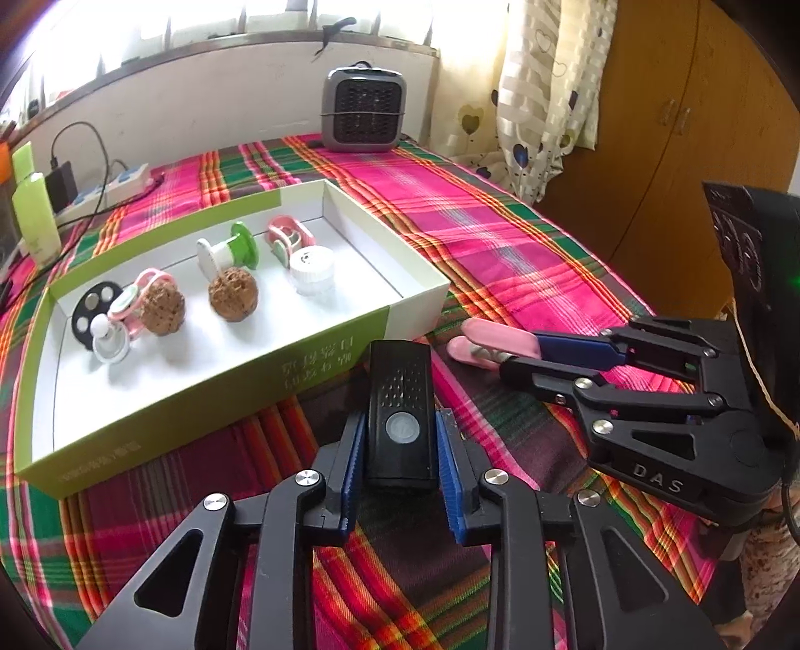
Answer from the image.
is the black remote located at (400, 415) thinner than 5 cm across
True or false?
Answer: true
Please tell me the depth of the black remote located at (400, 415) as seen from the camera.
Answer: 11.5 cm
